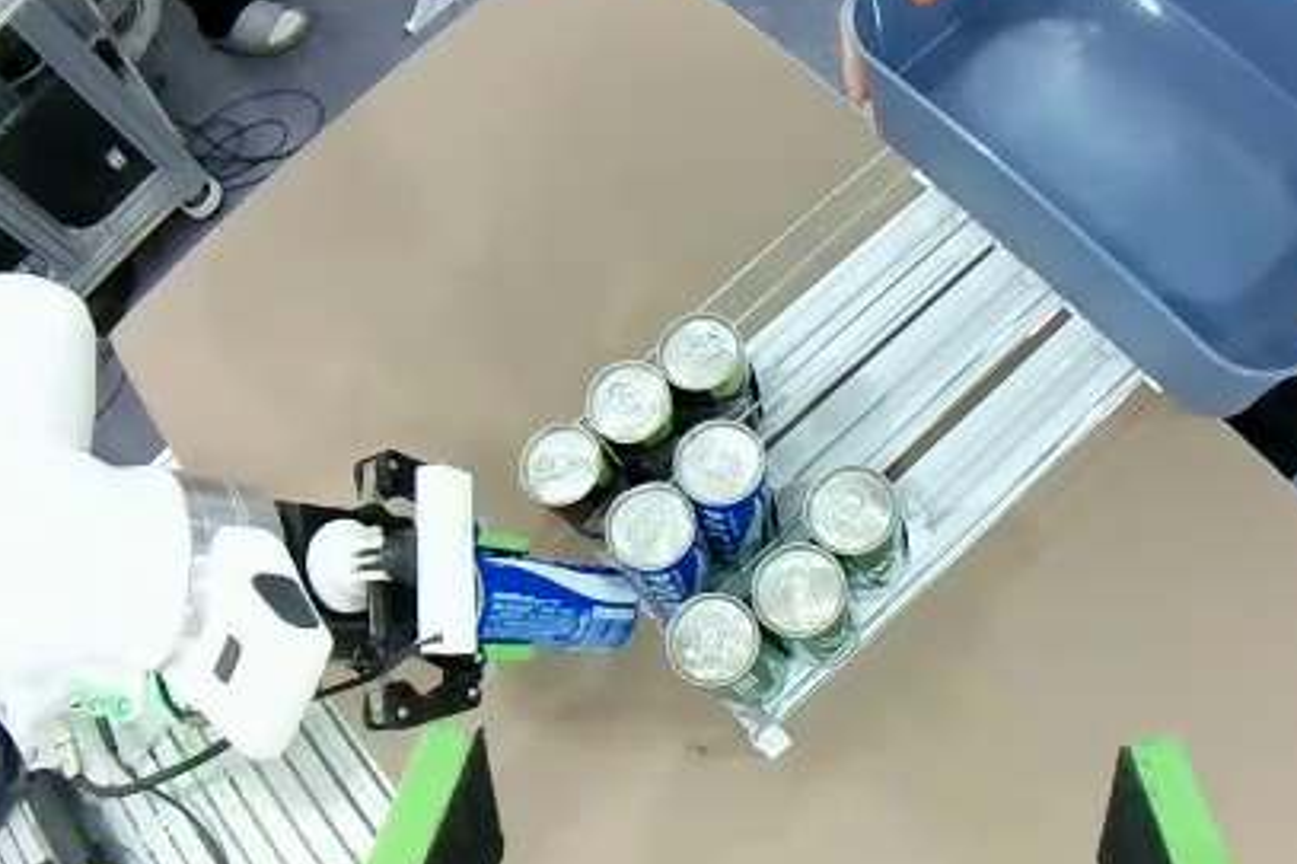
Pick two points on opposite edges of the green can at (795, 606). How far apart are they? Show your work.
True size ≈ 5.0 cm
Endpoints: (763, 623), (846, 582)
Size in the image = √((846 - 763)² + (623 - 582)²) = 93 px
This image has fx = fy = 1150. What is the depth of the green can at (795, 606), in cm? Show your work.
Depth = focal length · true size / size in the image = 1150 · 5.0 / 93 = 61.8 cm
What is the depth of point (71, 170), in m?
1.79
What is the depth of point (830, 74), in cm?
191.4
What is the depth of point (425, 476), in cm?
45.2
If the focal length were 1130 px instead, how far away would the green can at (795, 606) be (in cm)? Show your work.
Depth = focal length · true size / size in the image = 1130 · 5.0 / 93 = 60.8 cm
